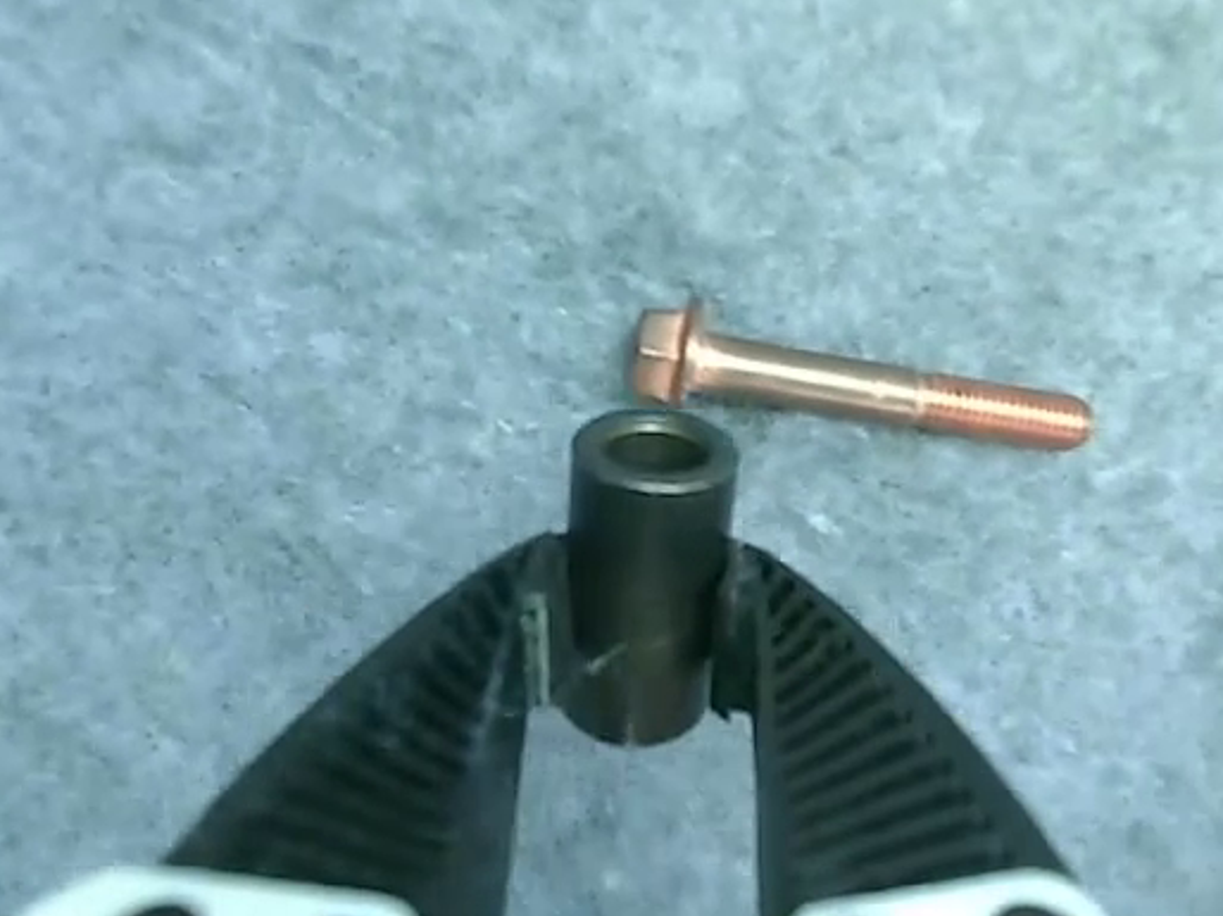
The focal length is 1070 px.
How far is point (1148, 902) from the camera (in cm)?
20.6
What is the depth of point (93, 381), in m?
0.19
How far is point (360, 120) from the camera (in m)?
0.17
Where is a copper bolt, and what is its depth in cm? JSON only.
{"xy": [684, 360], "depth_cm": 16.5}
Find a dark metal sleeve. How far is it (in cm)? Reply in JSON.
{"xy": [636, 572], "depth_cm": 10.8}
